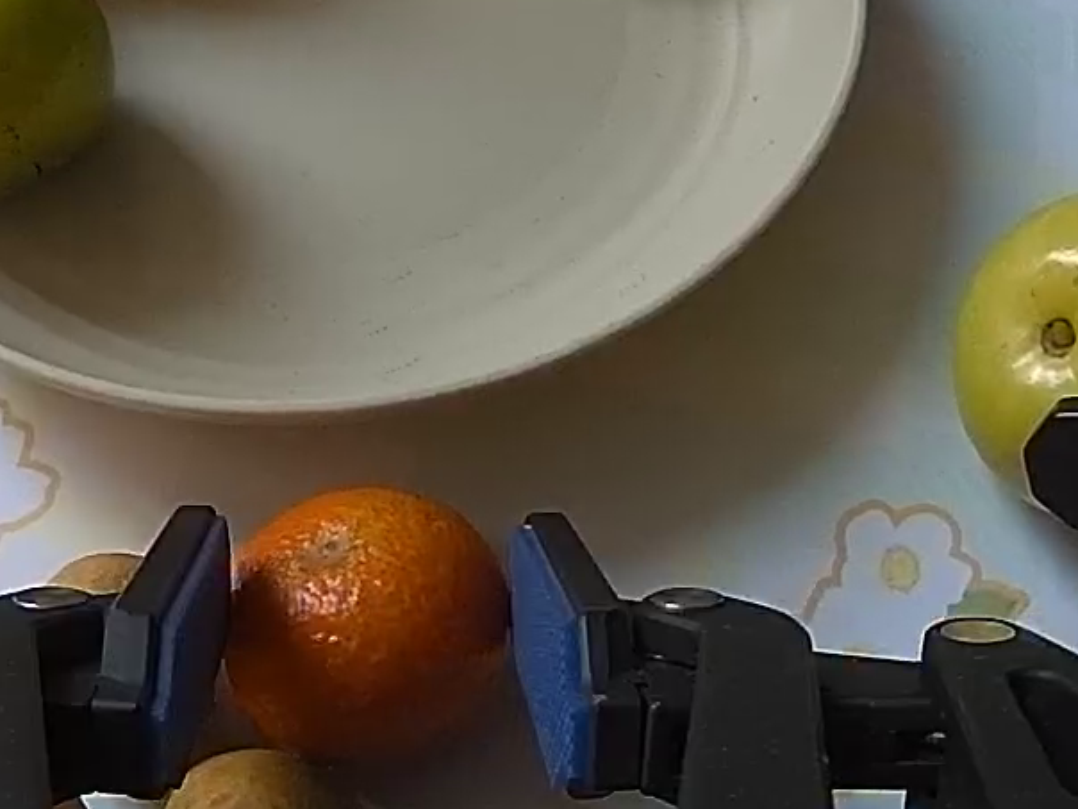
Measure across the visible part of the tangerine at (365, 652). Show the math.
True size ~ 3.3 cm
Edge pixels: (365, 488), (365, 758)
Size in the image = 758 - 488 = 270 px
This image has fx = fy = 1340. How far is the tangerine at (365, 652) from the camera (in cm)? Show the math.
Depth = focal length * true size / size in the image = 1340 * 3.3 / 270 = 16.4 cm
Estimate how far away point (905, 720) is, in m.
0.092
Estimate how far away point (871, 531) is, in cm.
18.9
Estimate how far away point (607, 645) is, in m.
0.112
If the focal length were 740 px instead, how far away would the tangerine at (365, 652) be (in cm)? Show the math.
Depth = focal length * true size / size in the image = 740 * 3.3 / 270 = 9.0 cm
